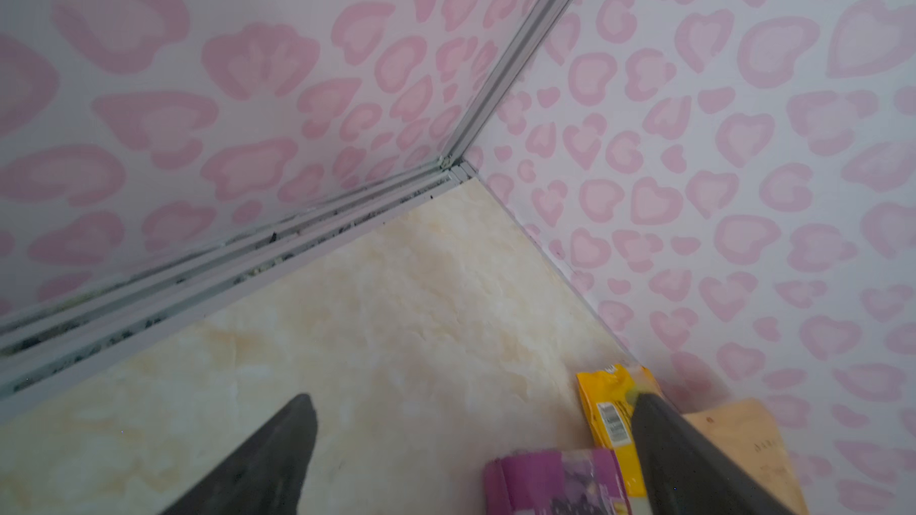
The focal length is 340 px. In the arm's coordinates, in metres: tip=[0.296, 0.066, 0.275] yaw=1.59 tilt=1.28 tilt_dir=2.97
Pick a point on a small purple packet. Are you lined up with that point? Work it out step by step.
Small purple packet: pixel (543, 485)
Spot straight below the gripper: (280, 513)
Offset right in the picture ≈ 0.193 m
Offset up in the picture ≈ 0.019 m
Picture right, in the arm's axes = (cos(yaw), sin(yaw)) = (cos(1.59), sin(1.59)) = (-0.019, 1.000)
Picture up, in the arm's axes = (-sin(yaw), cos(yaw)) = (-1.000, -0.019)
Move = offset right × picture right + offset up × picture up = 0.193 × (-0.019, 1.000) + 0.019 × (-1.000, -0.019) = (-0.023, 0.193) m
Goal = tip + move = (0.296, 0.066) + (-0.023, 0.193) = (0.273, 0.259) m
Distance to move = √((-0.023)² + 0.193²) = 0.194 m
Lined up (within 0.02 m)? 0.194 ≥ 0.02, so no
